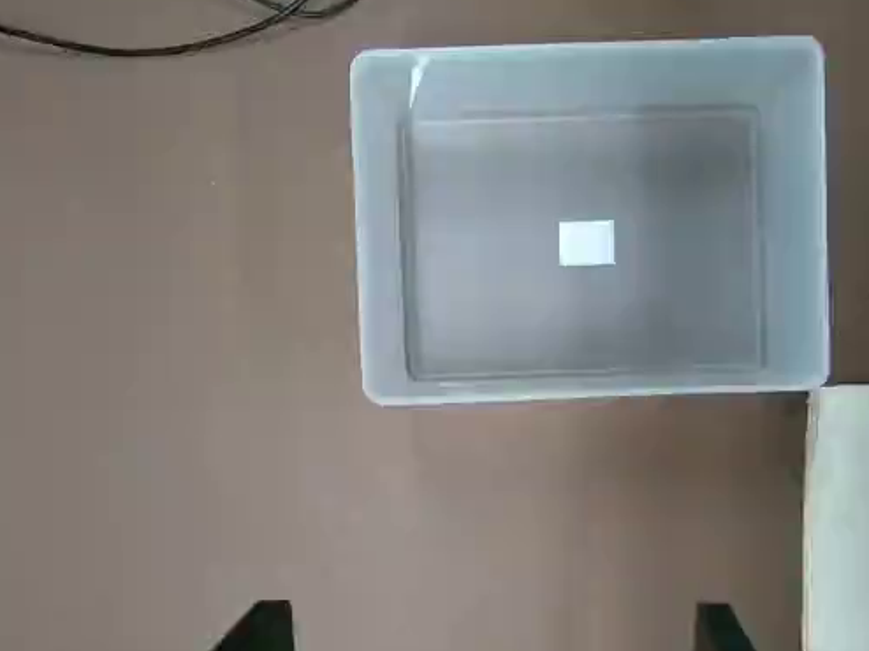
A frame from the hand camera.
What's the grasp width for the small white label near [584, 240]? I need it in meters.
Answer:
0.044 m
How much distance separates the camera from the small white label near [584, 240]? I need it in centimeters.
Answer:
56.8 cm
